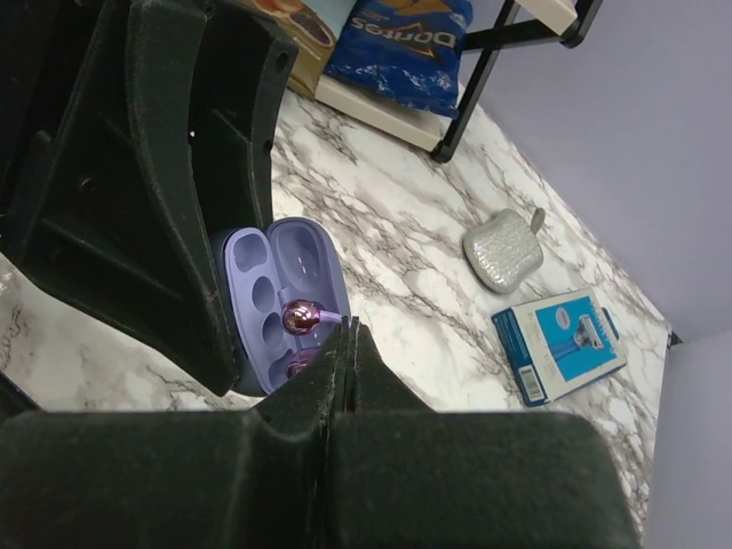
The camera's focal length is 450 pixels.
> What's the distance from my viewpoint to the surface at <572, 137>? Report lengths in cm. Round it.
70 cm.
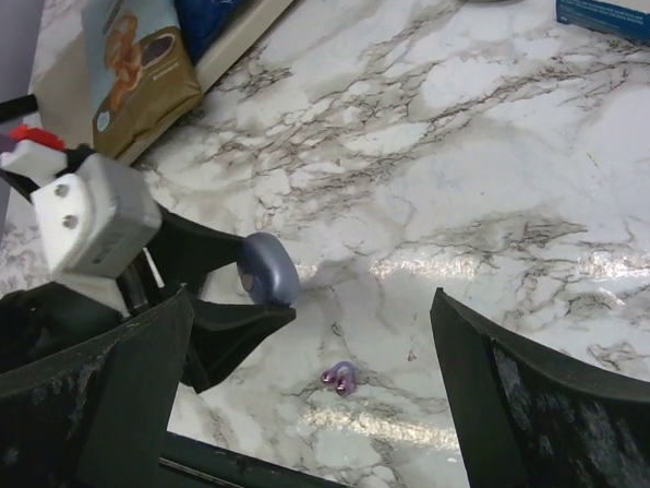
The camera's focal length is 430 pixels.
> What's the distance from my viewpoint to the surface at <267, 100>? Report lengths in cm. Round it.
45 cm.
